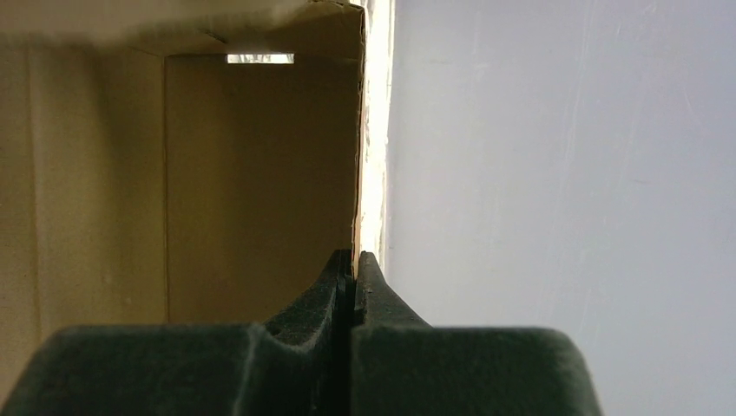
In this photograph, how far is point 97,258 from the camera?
16.1 centimetres

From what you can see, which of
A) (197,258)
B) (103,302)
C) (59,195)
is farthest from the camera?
(197,258)

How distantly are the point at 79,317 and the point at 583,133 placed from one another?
0.52m

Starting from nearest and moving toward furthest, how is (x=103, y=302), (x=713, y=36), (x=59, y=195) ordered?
(x=59, y=195) → (x=103, y=302) → (x=713, y=36)

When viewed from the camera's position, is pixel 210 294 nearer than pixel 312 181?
No

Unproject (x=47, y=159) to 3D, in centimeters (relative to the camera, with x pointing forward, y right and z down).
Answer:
(13.8, -12.0, -1.9)

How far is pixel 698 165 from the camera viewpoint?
0.43m

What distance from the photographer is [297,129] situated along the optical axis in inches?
6.57

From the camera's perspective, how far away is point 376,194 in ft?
1.69

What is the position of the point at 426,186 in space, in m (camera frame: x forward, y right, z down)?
(0.558, 0.083, -0.035)

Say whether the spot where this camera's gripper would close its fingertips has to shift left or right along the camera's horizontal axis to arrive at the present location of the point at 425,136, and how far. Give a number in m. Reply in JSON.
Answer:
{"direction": "right", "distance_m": 0.084}

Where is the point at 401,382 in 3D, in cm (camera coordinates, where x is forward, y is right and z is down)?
(3.0, 0.2, 1.4)

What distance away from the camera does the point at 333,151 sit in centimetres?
16.0

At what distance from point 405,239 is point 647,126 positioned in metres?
0.35

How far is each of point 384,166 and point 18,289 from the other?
46.0cm

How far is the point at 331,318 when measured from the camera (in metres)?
0.08

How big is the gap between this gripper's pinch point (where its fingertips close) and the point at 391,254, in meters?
0.47

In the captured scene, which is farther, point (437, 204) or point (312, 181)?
point (437, 204)

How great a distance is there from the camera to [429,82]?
0.51 metres

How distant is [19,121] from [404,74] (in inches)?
17.79

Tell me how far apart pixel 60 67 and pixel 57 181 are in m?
0.04

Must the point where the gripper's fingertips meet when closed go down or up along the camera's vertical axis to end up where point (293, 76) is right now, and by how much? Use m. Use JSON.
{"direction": "up", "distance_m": 0.077}

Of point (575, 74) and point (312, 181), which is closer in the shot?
point (312, 181)

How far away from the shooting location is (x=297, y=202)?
0.561 feet

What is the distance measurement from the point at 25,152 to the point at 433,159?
46.4cm

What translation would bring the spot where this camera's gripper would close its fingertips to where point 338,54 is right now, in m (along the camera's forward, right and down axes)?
(0.000, -0.007, -0.081)

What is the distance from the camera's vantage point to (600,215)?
487 millimetres
